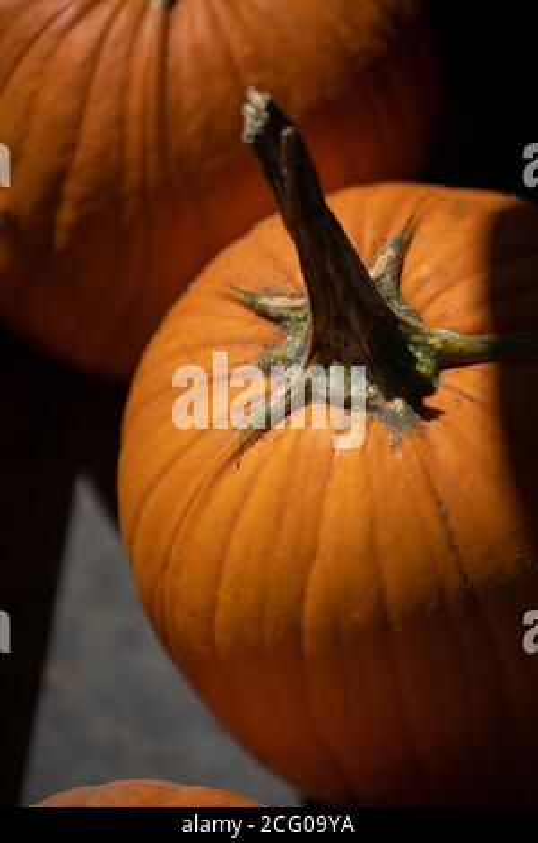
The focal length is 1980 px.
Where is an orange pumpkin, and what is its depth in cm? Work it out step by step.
Pixel: (146, 797)
Edge pixels: (40, 802), (259, 806)
Size in pixels = sqrt((259 - 40)^2 + (806 - 802)^2) = 219 px
Physical size ≈ 13.0 cm
Depth = focal length * physical size / size in pixels = 1980 * 13.0 / 219 = 117.5 cm
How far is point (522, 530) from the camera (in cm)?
114.8
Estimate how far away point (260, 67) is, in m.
1.39
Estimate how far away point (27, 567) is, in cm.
150.9
